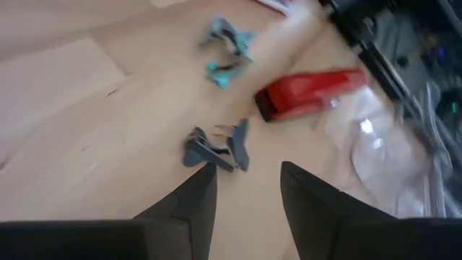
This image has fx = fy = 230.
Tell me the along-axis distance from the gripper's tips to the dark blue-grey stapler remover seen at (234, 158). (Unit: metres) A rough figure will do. Approx. 0.06 metres.
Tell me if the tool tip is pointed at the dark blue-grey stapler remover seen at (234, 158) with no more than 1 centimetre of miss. No.
